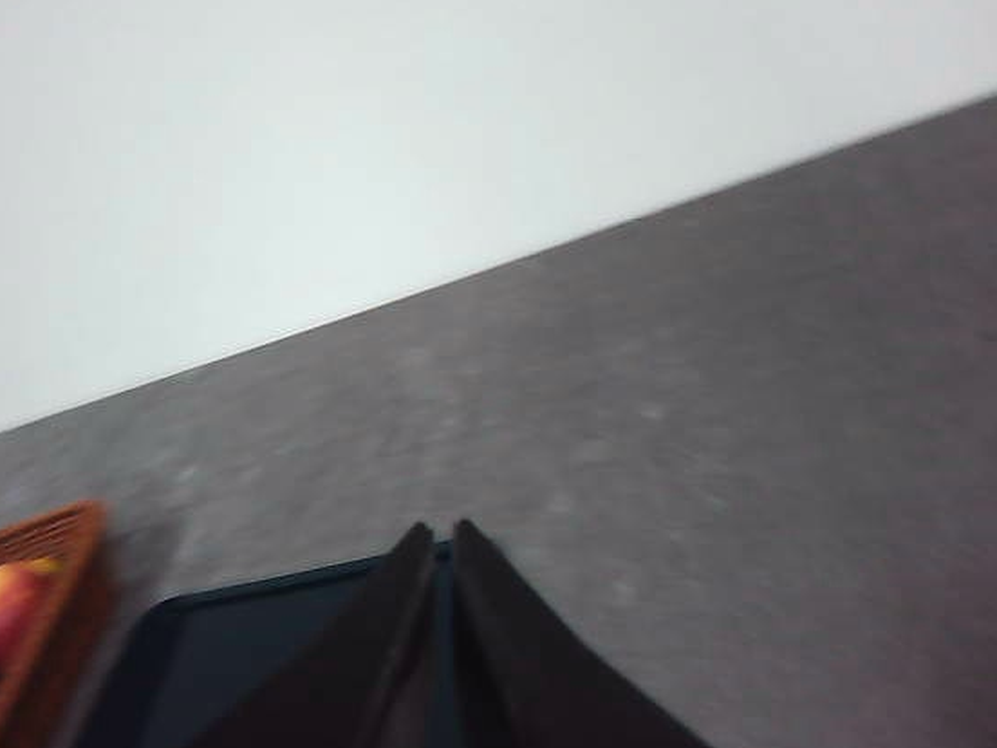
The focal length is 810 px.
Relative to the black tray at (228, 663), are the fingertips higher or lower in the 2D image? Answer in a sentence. In the 2D image, the fingertips appear higher than the black tray at (228, 663).
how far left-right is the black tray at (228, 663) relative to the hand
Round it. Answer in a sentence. Relative to the jaws, the side-to-side position of the black tray at (228, 663) is 5in left.
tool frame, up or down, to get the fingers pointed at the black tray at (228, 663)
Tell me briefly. Go down.
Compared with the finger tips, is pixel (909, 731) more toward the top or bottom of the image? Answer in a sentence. Pixel (909, 731) is nearer the bottom of the image than the finger tips.
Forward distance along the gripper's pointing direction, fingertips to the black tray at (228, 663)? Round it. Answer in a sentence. Along where the gripper points, the separation between its tips and the black tray at (228, 663) is 11in.
